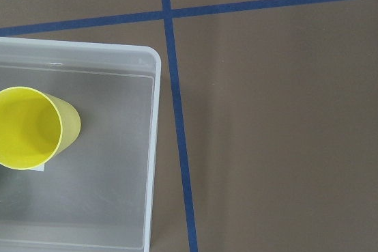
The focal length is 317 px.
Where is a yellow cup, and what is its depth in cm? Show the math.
Location: (24, 128)
Opposite edges: (12, 168), (42, 92)
Apparent size = sqrt((42 - 12)^2 + (168 - 92)^2) = 82 px
Real size: about 8.5 cm
Distance = focal length * real size / apparent size = 317 * 8.5 / 82 = 32.9 cm
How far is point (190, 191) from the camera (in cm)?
37.9
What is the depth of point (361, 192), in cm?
38.2
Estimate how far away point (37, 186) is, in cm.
37.6
